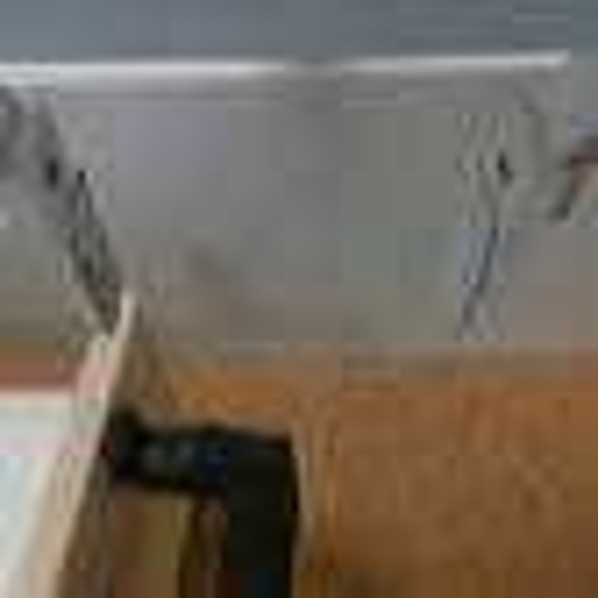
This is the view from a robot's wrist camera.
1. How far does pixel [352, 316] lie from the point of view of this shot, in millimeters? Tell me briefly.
Measured from the camera, pixel [352, 316] is 512 mm away.
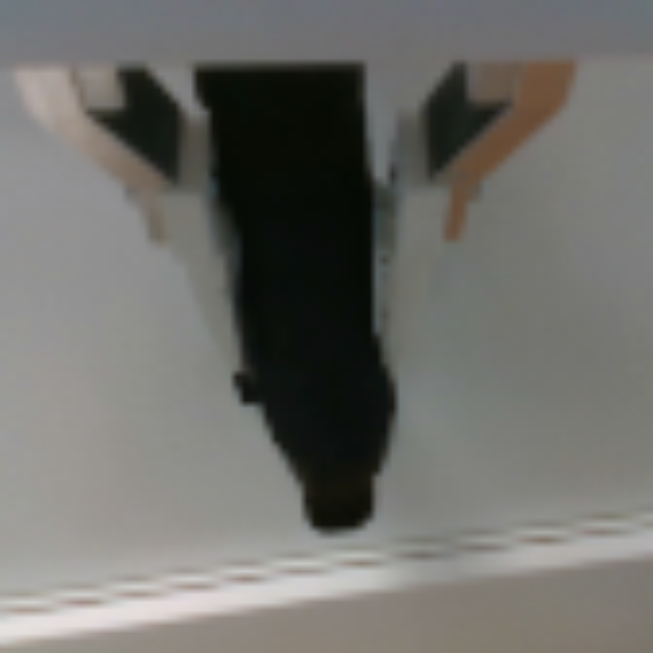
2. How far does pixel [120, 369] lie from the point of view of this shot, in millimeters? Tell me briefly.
Measured from the camera, pixel [120, 369] is 261 mm away.
